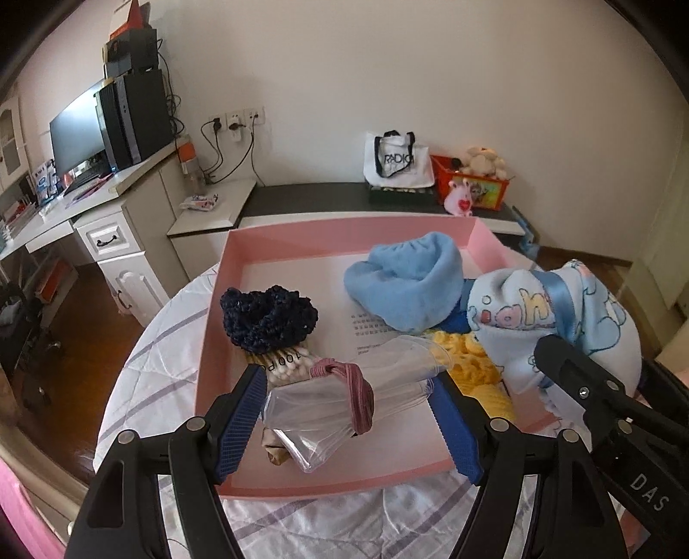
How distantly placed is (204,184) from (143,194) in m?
0.342

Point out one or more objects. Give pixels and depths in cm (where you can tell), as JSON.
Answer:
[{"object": "pink hair tie", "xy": [359, 393]}, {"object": "orange toy box", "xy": [471, 180], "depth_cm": 99.5}, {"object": "cotton swab pack", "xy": [287, 363]}, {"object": "pink tray", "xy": [215, 309]}, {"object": "pink plush", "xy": [460, 198], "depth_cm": 96.9}, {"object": "low dark cabinet", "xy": [327, 197], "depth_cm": 107.7}]

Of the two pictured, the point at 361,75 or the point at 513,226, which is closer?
the point at 361,75

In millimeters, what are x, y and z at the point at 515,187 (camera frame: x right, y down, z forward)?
(851, -594, 1144)

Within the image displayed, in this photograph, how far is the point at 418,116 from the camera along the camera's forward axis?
895 mm

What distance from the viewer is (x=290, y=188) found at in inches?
44.25

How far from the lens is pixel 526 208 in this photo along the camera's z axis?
1238mm

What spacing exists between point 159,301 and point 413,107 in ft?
4.226

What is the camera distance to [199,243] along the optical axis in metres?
0.925

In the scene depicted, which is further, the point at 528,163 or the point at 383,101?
the point at 528,163

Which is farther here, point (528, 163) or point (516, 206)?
point (516, 206)

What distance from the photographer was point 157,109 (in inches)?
27.47

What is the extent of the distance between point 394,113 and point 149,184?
3.265 feet

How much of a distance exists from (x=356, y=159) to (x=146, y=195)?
33.97 inches

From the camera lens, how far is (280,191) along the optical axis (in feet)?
3.635

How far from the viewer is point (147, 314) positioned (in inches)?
35.53

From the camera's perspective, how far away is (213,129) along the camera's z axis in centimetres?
84.5

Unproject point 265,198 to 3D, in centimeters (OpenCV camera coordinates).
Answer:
(-36.5, -43.9, 106.5)
